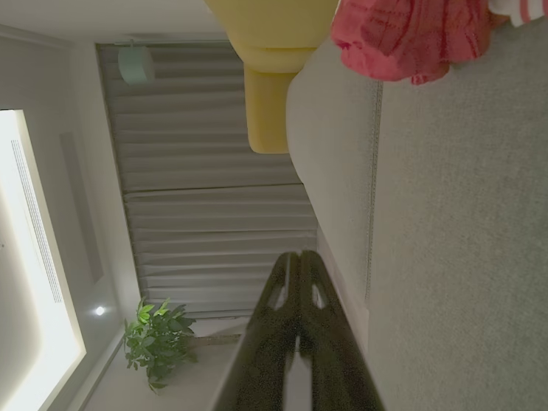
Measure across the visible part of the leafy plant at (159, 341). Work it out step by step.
True size ≈ 70.1 cm
Opposite edges: (158, 307), (162, 387)
Size in the image = √((162 - 158)² + (387 - 307)²) = 80 px
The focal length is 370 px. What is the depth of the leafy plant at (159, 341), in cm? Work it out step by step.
Depth = focal length × true size / size in the image = 370 × 70.1 / 80 = 324.2 cm
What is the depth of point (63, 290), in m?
2.857
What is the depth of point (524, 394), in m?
0.167
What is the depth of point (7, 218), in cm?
242.3
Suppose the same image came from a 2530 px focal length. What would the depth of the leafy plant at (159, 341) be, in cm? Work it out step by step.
Depth = focal length × true size / size in the image = 2530 × 70.1 / 80 = 2216.9 cm
